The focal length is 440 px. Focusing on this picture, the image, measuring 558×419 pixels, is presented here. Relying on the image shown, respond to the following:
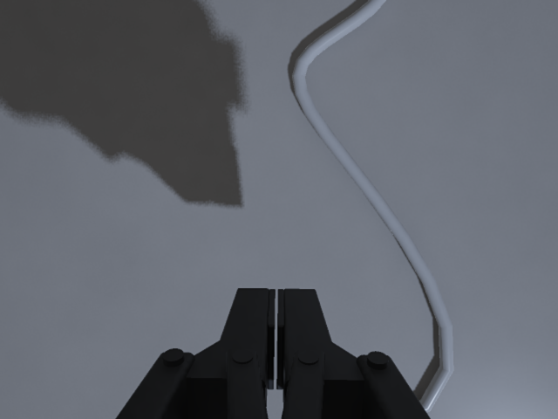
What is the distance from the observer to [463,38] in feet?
0.573

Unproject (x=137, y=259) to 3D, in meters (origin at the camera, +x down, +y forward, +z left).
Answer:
(0.022, 0.191, 0.062)

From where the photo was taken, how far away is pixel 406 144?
0.179 metres

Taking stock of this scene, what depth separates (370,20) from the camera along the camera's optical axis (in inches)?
6.99

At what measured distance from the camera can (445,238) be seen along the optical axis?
0.179 metres

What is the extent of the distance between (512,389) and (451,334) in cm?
3.6

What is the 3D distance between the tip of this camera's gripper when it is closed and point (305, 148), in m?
0.077

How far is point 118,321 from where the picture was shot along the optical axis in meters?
0.193

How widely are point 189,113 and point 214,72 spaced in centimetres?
2.1

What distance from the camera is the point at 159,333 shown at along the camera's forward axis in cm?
19.2

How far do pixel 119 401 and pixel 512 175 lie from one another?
19.3 centimetres

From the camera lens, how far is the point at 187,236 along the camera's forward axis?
0.619 ft

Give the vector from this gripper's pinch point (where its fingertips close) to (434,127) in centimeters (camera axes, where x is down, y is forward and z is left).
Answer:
(-6.6, 4.3, -6.4)

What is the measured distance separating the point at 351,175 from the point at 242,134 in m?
0.049

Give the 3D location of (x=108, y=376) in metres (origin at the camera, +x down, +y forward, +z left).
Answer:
(0.074, 0.195, 0.076)

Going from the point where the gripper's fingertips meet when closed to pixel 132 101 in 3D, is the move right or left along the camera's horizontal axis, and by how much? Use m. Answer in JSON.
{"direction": "left", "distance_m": 0.062}

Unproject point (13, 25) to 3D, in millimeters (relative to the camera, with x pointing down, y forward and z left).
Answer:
(-80, 191, 116)

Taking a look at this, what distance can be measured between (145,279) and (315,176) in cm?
8.6

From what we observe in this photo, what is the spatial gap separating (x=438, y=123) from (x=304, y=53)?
61 millimetres

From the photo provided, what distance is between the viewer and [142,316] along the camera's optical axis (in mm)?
192

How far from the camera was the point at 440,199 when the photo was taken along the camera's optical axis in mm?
179
